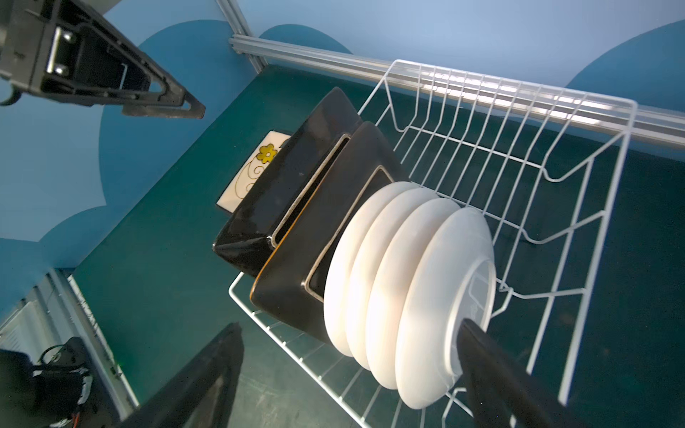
Estimate how far the square plates at <296, 193> sits to the left or right of the gripper tips. I need it in inches. left by 2.0
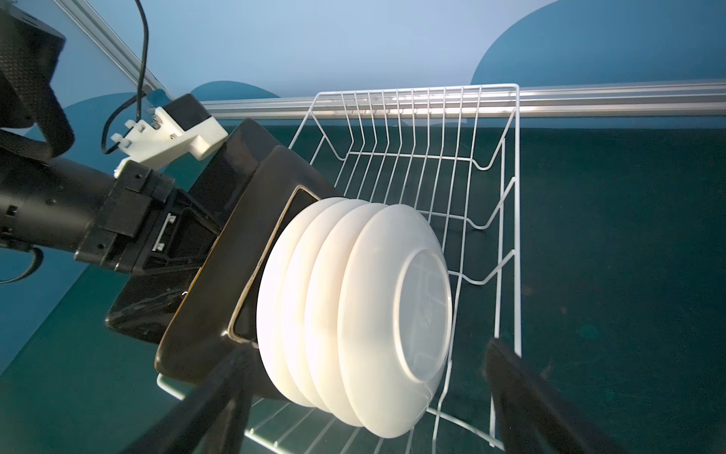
Estimate how far the black-backed square plate at <137, 310> sits to the left or right of the gripper tips. I need it in inches. left by 7.1
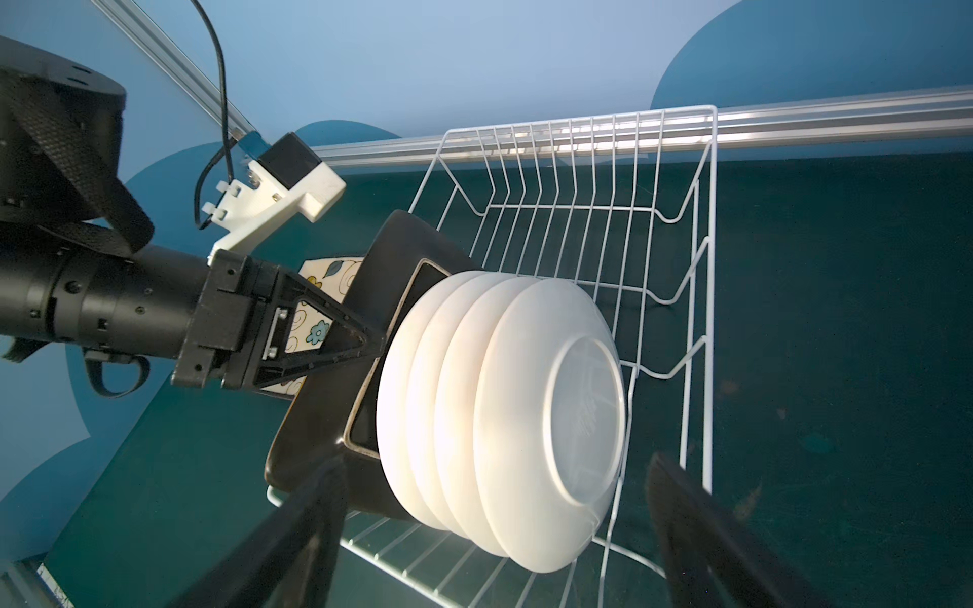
Estimate how far the square plate at <327, 421> sits to the left or right of the gripper tips. I need it in inches. left by 4.1
